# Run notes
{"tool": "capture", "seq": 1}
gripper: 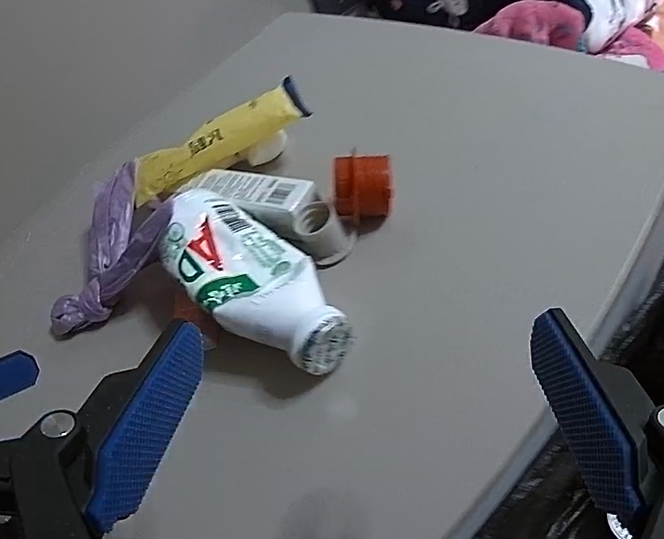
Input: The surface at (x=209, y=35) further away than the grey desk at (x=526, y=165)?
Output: yes
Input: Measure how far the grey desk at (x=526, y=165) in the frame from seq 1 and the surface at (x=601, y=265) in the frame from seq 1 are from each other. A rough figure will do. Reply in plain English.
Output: 0.08 metres or so.
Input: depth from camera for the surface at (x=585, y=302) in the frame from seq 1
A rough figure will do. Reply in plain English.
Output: About 0.21 metres.
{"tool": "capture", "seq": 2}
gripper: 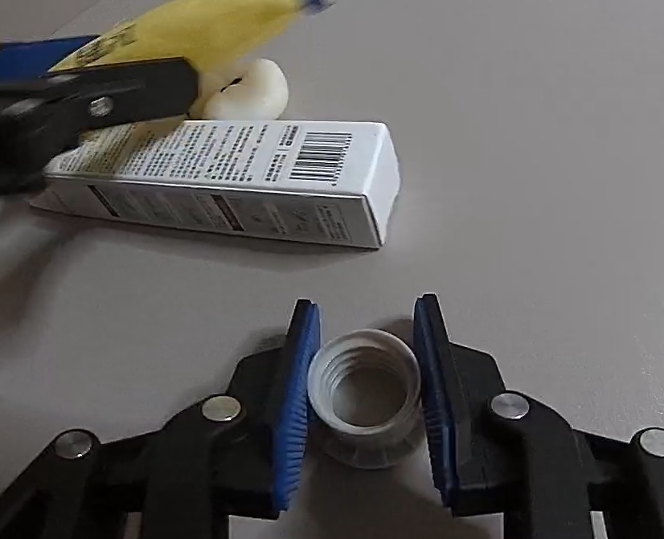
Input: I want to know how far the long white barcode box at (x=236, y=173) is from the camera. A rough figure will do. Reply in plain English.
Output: The long white barcode box at (x=236, y=173) sits about 0.14 metres away.
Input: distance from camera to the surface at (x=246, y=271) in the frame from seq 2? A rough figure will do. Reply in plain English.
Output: It's about 0.15 metres away.
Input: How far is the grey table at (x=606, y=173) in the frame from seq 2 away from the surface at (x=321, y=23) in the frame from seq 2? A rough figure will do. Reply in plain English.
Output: Somewhere around 0.14 metres.
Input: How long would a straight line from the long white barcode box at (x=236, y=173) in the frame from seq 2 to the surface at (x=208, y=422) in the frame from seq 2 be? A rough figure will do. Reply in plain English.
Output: I'd say 0.08 metres.
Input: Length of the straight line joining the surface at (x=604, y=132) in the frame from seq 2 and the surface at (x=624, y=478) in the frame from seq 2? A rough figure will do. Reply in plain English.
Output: Straight line: 0.12 metres.
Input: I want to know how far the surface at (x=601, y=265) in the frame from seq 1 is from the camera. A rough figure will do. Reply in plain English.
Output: 0.22 metres, roughly.
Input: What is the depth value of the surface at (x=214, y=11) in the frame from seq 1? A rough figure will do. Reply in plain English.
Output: Around 0.50 metres.
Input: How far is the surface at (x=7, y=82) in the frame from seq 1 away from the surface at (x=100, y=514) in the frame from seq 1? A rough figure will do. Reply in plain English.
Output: About 0.48 metres, straight-line.
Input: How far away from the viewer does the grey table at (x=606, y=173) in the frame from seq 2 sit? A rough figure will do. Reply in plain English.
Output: I'd say 0.14 metres.
